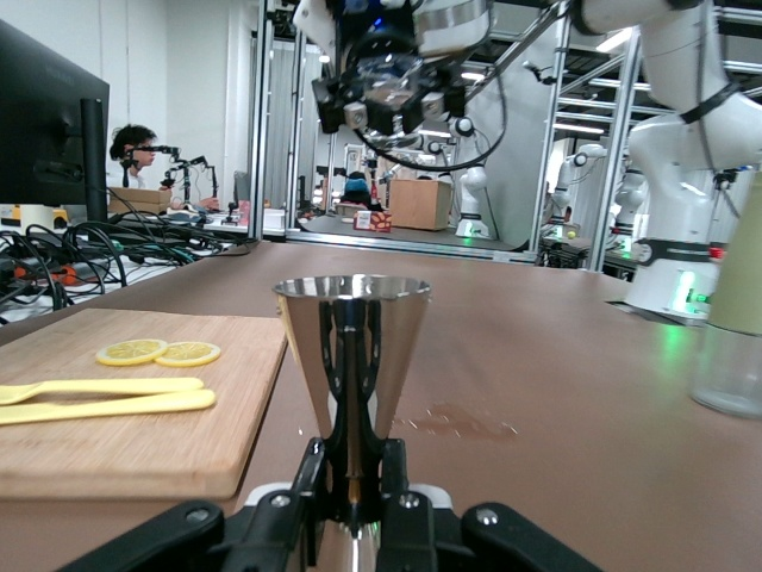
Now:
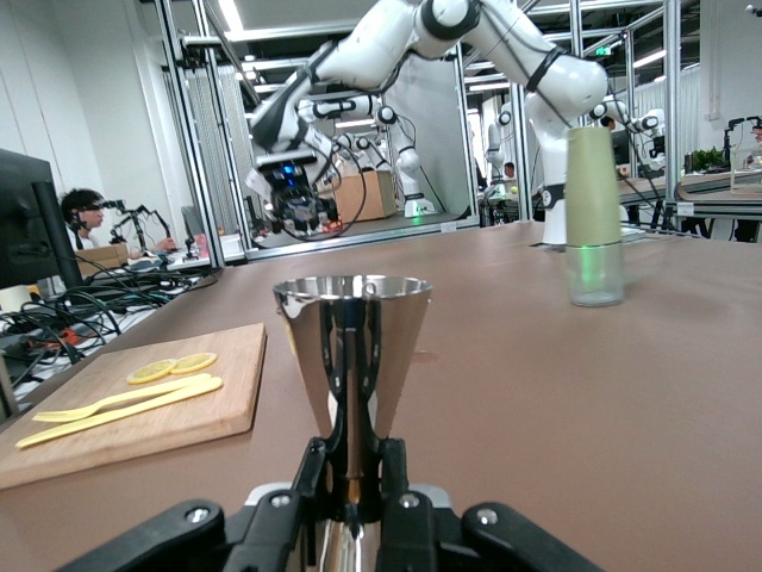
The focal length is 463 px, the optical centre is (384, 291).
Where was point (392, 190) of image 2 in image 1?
[448, 204]
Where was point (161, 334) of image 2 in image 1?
[167, 300]
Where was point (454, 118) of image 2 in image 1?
[535, 146]
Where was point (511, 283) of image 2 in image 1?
[595, 346]
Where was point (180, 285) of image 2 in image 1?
[210, 247]
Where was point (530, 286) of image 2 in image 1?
[622, 358]
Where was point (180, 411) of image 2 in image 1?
[141, 434]
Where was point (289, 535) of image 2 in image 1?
on the gripper
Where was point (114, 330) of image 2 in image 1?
[120, 280]
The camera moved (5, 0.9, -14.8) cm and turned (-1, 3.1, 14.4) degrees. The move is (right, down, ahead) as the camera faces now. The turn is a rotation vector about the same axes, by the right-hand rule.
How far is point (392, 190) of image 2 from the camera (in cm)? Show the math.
Same point in image 1: (448, 204)
Lens distortion: small
Without the rotation = (448, 204) rotated by (1, -3.1, -14.4) degrees = (399, 186)
Disparity in x = 399 - 392 = 7 px, too small to triangulate
Estimated depth: about 330.5 cm
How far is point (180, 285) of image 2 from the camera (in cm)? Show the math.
Same point in image 1: (210, 247)
Lens distortion: small
Without the rotation = (210, 247) rotated by (1, -3.1, -14.4) degrees = (174, 287)
Disparity in x = 174 - 180 = -6 px, too small to triangulate
Estimated depth: about 143.9 cm
